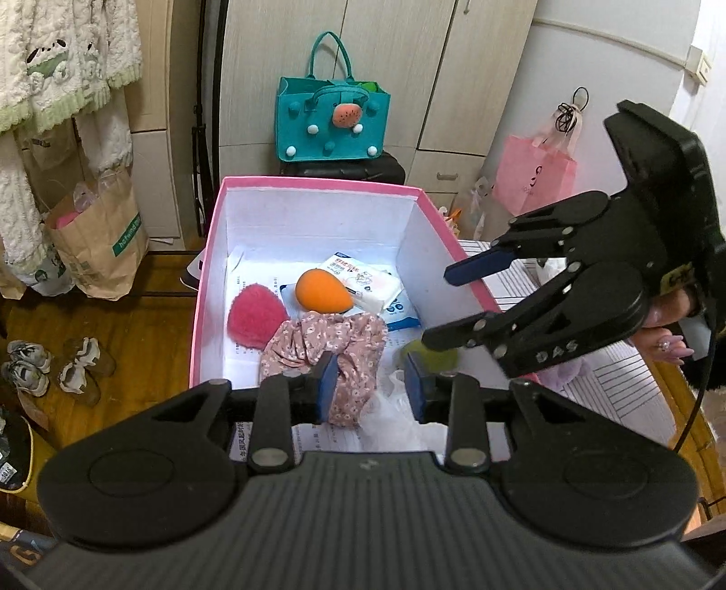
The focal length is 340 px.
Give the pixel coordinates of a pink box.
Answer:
(318, 185)

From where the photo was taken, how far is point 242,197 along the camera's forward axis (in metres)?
0.304

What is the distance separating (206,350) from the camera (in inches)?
7.32

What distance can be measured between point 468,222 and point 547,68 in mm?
713

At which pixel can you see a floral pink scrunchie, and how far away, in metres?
[331,336], 0.255 metres

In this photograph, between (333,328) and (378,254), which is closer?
(333,328)

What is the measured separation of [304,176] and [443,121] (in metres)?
0.593

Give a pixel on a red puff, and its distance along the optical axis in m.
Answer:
(254,316), 0.270 m

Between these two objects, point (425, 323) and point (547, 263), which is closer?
point (425, 323)

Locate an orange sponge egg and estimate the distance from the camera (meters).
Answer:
(320, 292), 0.294 meters

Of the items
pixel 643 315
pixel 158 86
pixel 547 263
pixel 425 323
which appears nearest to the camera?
pixel 643 315

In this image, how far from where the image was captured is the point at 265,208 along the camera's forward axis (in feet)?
1.051

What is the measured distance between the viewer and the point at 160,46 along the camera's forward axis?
2.262ft

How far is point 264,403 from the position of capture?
86 mm

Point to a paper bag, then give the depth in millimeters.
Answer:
[98,241], 716 millimeters

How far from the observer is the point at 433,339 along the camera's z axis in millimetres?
209

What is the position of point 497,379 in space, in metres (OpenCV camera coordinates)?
(0.096, 0.073, 0.228)

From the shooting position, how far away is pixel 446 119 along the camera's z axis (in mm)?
1109

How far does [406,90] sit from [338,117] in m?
0.368

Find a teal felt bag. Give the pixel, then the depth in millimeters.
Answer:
(331,125), 810 millimeters

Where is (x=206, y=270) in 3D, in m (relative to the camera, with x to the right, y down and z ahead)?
(-0.107, -0.006, 0.208)

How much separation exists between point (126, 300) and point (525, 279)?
125.9 cm

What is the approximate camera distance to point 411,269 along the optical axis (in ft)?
1.190
